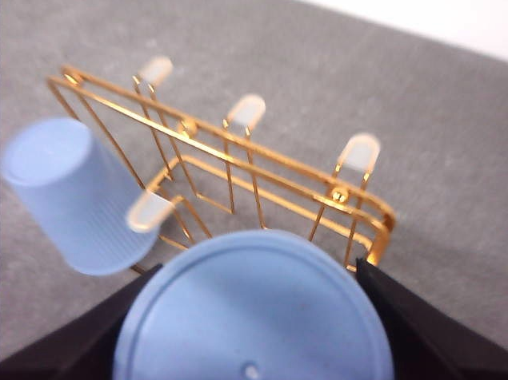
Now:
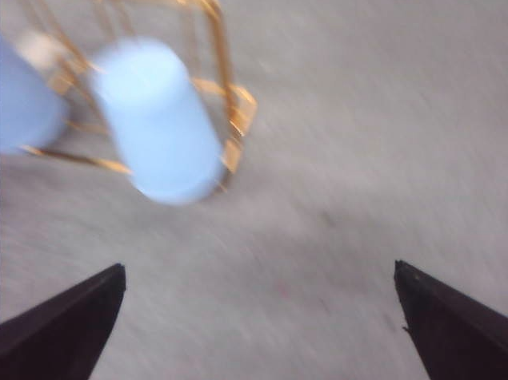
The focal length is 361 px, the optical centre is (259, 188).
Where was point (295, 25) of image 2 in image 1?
[450, 173]
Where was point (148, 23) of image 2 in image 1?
[274, 127]
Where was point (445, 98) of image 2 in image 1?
out of view
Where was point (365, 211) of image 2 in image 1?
out of view
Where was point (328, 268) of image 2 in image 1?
out of view
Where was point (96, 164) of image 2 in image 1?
hidden
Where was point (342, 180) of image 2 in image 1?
out of view
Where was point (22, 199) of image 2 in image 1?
hidden
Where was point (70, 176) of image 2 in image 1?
hidden
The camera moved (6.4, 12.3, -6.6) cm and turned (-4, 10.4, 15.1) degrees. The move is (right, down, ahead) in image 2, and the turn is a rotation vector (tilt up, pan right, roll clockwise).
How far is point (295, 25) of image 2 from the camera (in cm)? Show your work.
Same point in image 1: (450, 173)
Lens distortion: small
With the camera's turn undone = (450, 173) rotated by (4, -10.4, -15.1) degrees = (362, 112)
Disparity in y = 112 - 25 = 87 px
Pixels from centre = 112 - 188 = -76 px
Depth = (focal length * move down - pixels from centre * move ahead) / disparity = (361 * 12.3 - (-76) * (-6.6)) / 87 = (4440.3 - 501.6) / 87 = 3938.7 / 87 = 45.3 cm
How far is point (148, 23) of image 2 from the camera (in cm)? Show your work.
Same point in image 1: (274, 127)
Lens distortion: small
With the camera's turn undone = (274, 127) rotated by (4, -10.4, -15.1) degrees = (188, 107)
Disparity in y = 107 - 23 = 84 px
Pixels from centre = 107 - 188 = -81 px
Depth = (focal length * move down - pixels from centre * move ahead) / disparity = (361 * 12.3 - (-81) * (-6.6)) / 84 = (4440.3 - 534.6) / 84 = 3905.7 / 84 = 46.5 cm
